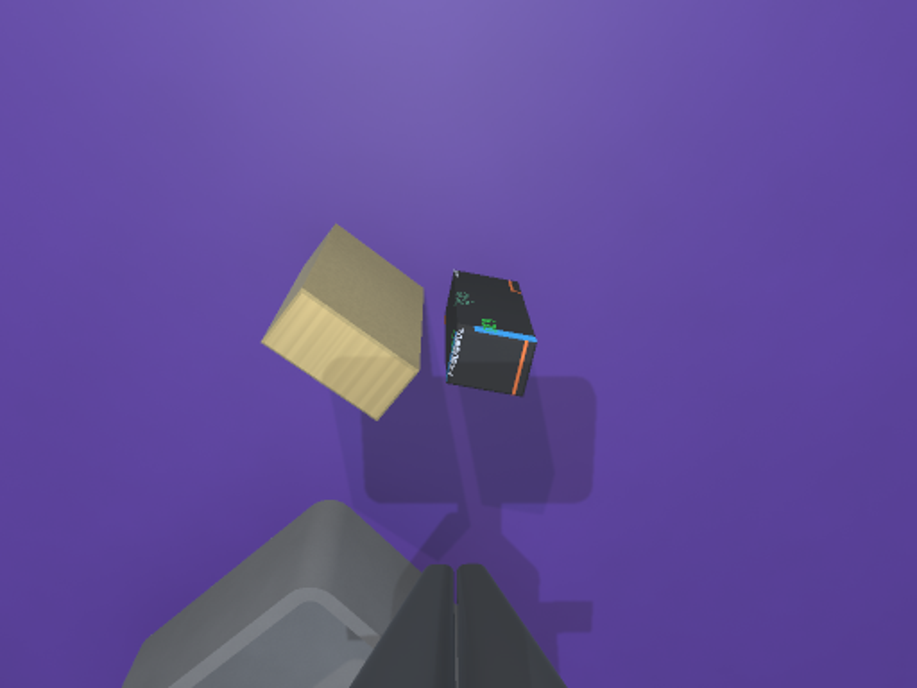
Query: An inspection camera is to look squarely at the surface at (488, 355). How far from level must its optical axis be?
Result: 90 degrees
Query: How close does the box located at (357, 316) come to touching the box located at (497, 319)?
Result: 0.9 cm
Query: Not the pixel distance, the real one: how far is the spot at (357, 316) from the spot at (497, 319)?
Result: 4.4 cm
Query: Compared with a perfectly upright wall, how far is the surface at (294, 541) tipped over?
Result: 0 degrees
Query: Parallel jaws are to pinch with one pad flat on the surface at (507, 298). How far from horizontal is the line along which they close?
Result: 0 degrees
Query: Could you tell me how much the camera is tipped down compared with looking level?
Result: 68 degrees
